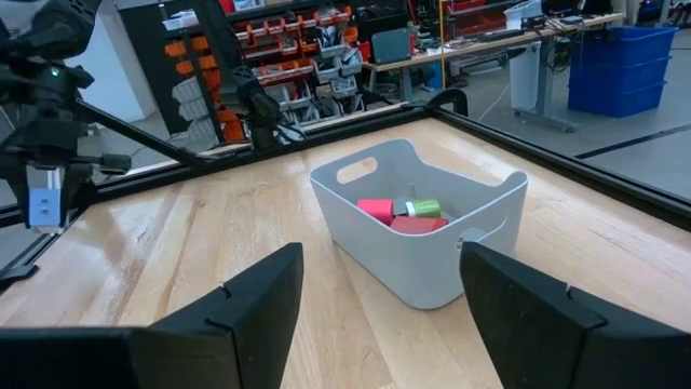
To move the red block @ (378, 206) onto the spot of the small blue block @ (44, 198) by the shortest path, which way does it go in the image, left or right?
=> left
Measuring how far the red block @ (378, 206) is from the small blue block @ (44, 198), with the tape's end hooked on the red block @ (378, 206), which way does the tape run across the photo: right or left?
=> left
